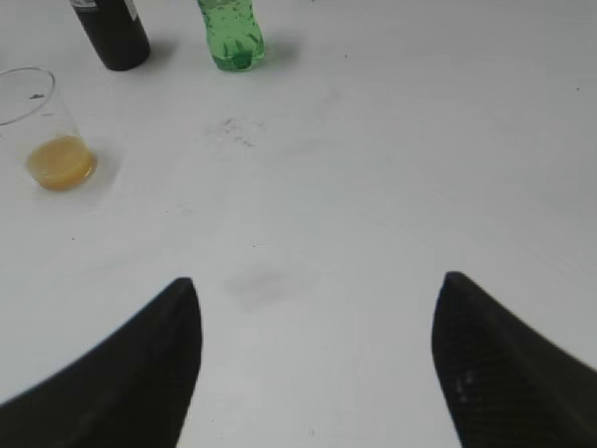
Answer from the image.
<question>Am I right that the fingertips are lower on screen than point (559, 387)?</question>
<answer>no</answer>
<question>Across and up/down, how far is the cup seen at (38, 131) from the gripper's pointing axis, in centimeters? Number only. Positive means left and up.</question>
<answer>22.6, -3.5</answer>
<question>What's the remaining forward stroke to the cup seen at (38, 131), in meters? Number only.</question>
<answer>0.309</answer>
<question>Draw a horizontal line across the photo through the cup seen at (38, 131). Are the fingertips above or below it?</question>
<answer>below</answer>
